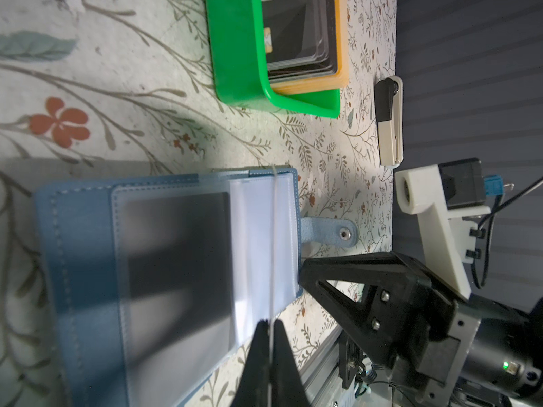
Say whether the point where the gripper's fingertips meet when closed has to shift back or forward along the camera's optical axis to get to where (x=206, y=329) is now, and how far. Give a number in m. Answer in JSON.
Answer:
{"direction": "forward", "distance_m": 0.021}

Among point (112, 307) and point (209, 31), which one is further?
point (209, 31)

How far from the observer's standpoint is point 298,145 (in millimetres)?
204

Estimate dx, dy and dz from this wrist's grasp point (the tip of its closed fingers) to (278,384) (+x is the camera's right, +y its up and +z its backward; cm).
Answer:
(0.4, 0.4, 3.1)

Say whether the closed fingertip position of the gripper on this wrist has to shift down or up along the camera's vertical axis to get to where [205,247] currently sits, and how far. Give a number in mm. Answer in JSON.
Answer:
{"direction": "up", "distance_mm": 31}

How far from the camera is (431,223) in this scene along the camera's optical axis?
0.542 ft

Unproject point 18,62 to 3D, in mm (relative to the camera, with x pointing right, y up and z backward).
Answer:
(-78, 41, -69)

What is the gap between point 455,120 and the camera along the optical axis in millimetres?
539

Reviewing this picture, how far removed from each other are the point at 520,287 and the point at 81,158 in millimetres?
737

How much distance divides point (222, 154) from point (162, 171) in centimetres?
3.8

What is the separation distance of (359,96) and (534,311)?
29.0 cm

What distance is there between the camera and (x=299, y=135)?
0.21 meters

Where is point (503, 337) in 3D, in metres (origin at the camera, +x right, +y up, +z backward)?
(0.153, -0.083, -0.153)

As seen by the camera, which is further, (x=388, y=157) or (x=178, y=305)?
(x=388, y=157)

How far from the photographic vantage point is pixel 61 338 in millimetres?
68

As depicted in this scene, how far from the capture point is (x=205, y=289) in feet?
0.37

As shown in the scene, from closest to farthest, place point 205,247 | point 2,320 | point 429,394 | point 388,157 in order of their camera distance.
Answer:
point 2,320
point 205,247
point 429,394
point 388,157

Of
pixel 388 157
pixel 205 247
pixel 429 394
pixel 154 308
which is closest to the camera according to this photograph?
pixel 154 308

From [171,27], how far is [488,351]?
25.6 cm

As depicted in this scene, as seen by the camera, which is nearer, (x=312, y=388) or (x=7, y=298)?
(x=7, y=298)

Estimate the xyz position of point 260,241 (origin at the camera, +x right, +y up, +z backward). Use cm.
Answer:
(-0.7, -2.3, -14.9)

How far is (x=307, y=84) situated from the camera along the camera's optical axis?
0.498 ft

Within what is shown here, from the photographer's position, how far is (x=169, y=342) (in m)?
0.10

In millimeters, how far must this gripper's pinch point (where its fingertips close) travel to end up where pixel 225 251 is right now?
46

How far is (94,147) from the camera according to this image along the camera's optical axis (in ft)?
0.28

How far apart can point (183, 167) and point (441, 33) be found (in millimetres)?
718

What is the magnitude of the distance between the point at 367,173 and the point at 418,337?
27.8cm
